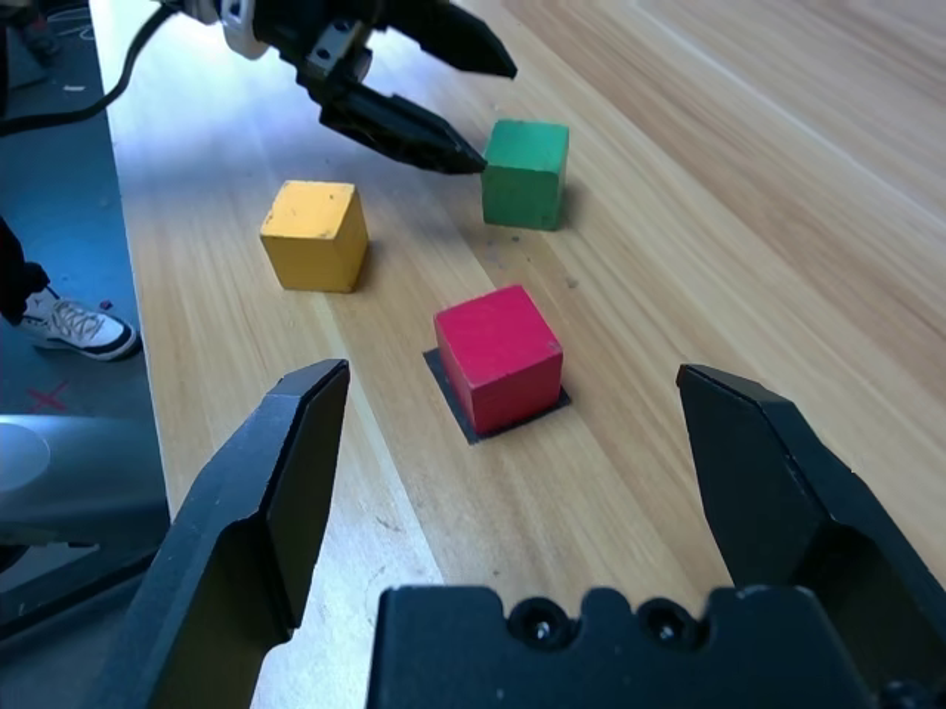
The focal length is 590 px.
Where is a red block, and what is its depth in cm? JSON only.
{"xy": [500, 353], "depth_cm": 23.0}
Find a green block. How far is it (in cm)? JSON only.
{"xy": [526, 154], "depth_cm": 30.1}
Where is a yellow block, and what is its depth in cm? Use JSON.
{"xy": [314, 232], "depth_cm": 27.7}
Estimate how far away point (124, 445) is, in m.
0.422
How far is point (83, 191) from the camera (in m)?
1.594
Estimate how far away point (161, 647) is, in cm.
6.1
